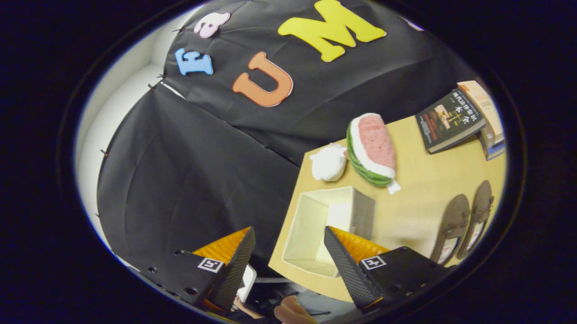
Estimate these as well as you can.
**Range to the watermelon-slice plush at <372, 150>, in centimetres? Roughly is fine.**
38 cm.

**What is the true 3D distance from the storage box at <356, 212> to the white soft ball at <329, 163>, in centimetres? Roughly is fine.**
28 cm.

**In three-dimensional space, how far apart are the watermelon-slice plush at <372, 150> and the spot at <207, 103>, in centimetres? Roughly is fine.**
117 cm.

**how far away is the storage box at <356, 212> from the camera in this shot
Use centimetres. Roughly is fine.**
32 cm.

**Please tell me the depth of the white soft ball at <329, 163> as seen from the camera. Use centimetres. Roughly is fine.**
56 cm.

